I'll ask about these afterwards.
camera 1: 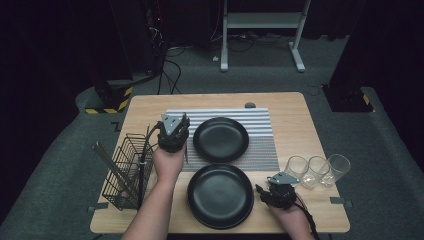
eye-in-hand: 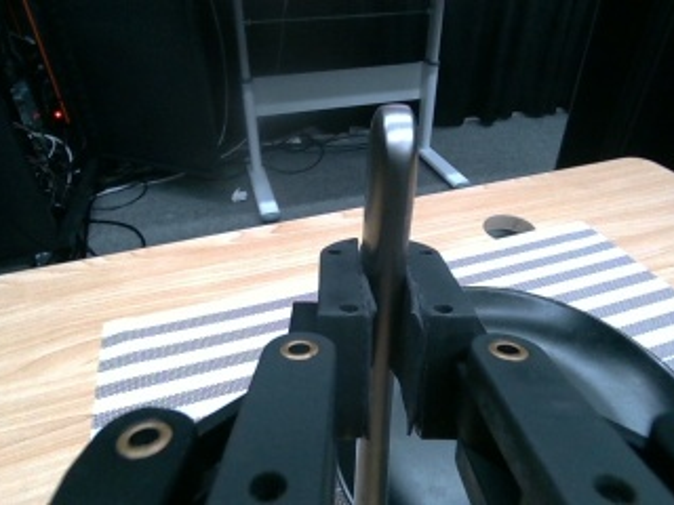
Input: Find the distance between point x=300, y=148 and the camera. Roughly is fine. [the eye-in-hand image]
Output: Roughly 2.1m.
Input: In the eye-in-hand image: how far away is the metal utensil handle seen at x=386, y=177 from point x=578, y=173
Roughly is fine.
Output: Roughly 0.5m.
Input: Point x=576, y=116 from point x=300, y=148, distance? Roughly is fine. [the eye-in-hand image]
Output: Roughly 1.1m.
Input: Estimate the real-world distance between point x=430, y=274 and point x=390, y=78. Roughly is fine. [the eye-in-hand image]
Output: Roughly 1.9m.
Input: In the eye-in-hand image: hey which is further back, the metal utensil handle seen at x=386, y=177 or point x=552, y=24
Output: Point x=552, y=24.
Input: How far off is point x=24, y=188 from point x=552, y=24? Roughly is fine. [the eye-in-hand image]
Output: Roughly 2.2m.
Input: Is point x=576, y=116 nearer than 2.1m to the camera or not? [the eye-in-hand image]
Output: Yes.
